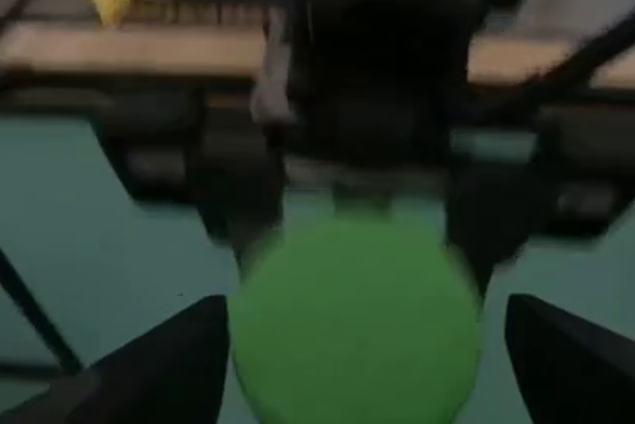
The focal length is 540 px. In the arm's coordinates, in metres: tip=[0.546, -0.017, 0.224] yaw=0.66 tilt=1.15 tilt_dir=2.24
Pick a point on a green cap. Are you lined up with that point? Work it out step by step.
Green cap: at (356, 338)
Where the gripper would land, going straight down: (370, 321)
Error right in the image ≈ -0.004 m
Error up in the image ≈ -0.013 m
Image right, in the arm's axes = (cos(yaw), sin(yaw)) = (cos(0.66), sin(0.66)) = (0.790, 0.613)
Image up, in the arm's axes = (-sin(yaw), cos(yaw)) = (-0.613, 0.790)
Move = error right · image right + error up · image up = -0.004 · (0.790, 0.613) + (-0.013) · (-0.613, 0.790) = (0.005, -0.013) m
Goal = tip + move = (0.546, -0.017) + (0.005, -0.013) = (0.551, -0.030) m
Length of the move = √(0.005² + (-0.013)²) = 0.014 m
Lined up (within 0.02 m)? 0.014 < 0.02, so yes
